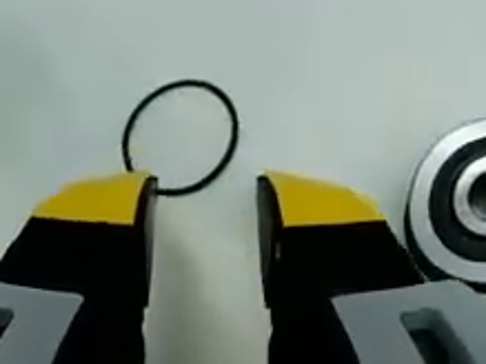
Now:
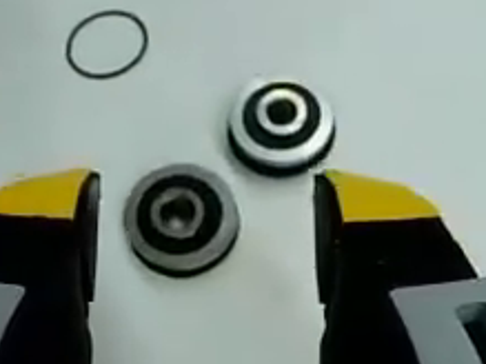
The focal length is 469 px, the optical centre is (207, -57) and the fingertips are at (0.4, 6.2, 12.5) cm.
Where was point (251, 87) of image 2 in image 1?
[434, 161]
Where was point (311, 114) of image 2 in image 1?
out of view
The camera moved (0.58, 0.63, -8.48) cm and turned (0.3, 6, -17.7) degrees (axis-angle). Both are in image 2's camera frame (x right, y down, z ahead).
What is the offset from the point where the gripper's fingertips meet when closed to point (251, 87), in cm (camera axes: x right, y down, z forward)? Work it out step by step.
Same point in image 1: (434, 161)
Lens distortion: too large to triangulate
Estimated depth ≈ 18.5 cm
Right of the camera ≈ 1.8 cm
Down from the camera ≈ 5.9 cm
From the fingertips = (right, down, depth) − fingertips = (1.8, 5.9, 18.5) − (0.4, 6.2, 12.5) = (1.4, -0.3, 6.0) cm
Between the fingers? no
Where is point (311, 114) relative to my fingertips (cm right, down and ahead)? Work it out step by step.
Same point in image 1: out of view, so can't triangulate
Estimated depth ≈ 17.1 cm
Right of the camera ≈ 4.0 cm
Down from the camera ≈ 6.7 cm
From the fingertips = (right, down, depth) − fingertips = (4.0, 6.7, 17.1) − (0.4, 6.2, 12.5) = (3.6, 0.5, 4.6) cm
Between the fingers? no
